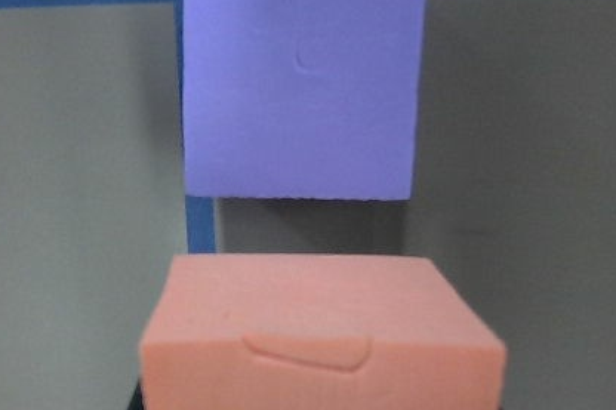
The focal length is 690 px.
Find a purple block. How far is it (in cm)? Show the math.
Position in the image: (305, 39)
Endpoints: (184, 75), (418, 75)
Apparent size = 418 - 184 = 234 px
True size ≈ 5.8 cm
Depth = focal length × true size / apparent size = 690 × 5.8 / 234 = 17.1 cm
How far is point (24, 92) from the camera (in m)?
0.24
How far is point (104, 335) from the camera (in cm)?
26.0
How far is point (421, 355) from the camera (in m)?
0.12
